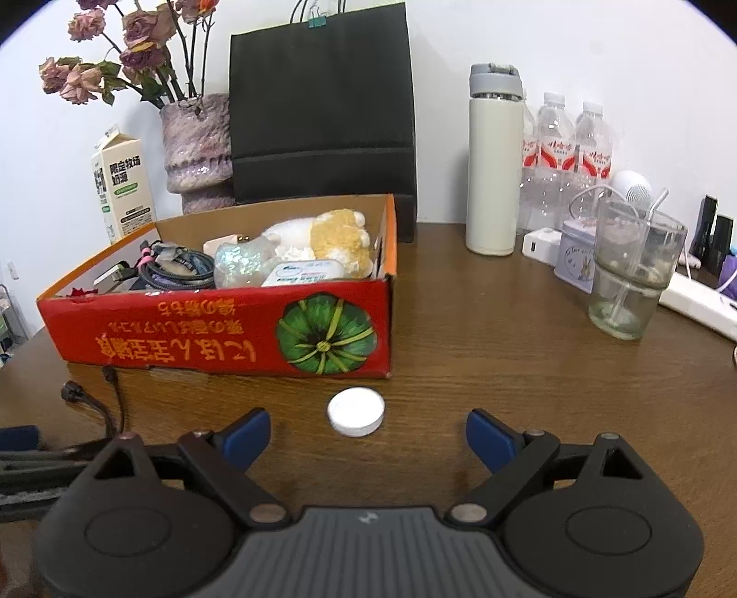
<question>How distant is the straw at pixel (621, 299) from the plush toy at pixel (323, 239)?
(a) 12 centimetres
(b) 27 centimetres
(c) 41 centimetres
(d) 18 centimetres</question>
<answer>b</answer>
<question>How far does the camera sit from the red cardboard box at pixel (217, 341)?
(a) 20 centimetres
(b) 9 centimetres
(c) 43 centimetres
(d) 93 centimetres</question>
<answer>a</answer>
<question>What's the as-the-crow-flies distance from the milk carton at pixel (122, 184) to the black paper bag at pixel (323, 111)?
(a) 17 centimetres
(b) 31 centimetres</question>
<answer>b</answer>
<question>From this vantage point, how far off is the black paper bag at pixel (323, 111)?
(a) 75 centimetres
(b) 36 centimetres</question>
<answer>b</answer>
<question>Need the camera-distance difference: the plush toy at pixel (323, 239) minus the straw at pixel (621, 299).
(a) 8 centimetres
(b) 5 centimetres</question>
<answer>a</answer>
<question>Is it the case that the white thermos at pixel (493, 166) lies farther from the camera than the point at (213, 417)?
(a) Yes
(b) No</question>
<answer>a</answer>
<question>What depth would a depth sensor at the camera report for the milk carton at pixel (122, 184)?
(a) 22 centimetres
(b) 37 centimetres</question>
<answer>b</answer>
